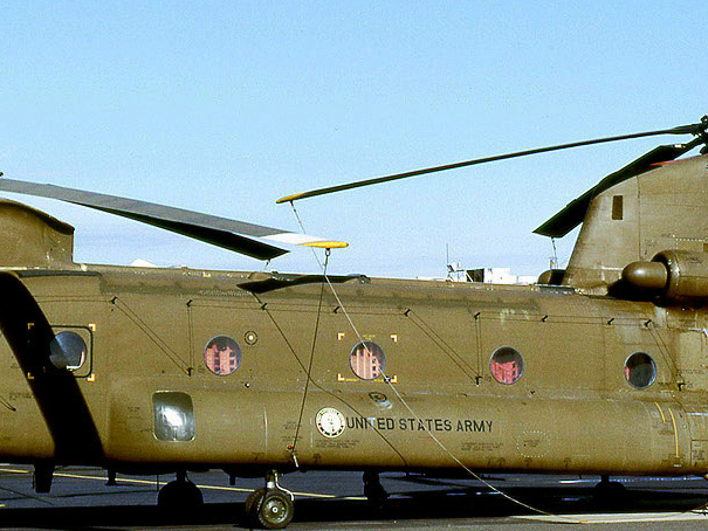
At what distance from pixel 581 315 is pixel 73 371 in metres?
7.90

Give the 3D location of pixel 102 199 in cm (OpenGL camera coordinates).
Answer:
(-310, 81, -1796)

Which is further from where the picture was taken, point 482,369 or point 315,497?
point 315,497

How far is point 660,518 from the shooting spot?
2195cm

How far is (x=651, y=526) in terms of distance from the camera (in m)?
20.5

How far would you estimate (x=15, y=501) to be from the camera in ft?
85.5

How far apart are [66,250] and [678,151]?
32.5 feet

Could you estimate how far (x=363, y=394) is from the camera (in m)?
21.1

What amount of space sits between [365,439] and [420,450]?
33.0 inches

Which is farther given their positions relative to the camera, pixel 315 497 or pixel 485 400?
pixel 315 497

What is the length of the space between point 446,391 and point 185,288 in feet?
13.7

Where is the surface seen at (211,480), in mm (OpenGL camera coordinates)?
(-3392, -5100, -34233)

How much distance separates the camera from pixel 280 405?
814 inches

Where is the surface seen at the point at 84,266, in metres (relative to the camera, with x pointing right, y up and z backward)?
(-3.90, -0.01, -21.07)

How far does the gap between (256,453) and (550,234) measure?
7.37m

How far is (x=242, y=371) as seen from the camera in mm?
20890

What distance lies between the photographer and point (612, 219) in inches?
935

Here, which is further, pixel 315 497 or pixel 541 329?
pixel 315 497

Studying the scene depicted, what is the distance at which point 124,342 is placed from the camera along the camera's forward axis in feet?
67.1

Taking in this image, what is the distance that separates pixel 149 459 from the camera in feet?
66.2

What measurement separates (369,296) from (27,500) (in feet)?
28.0
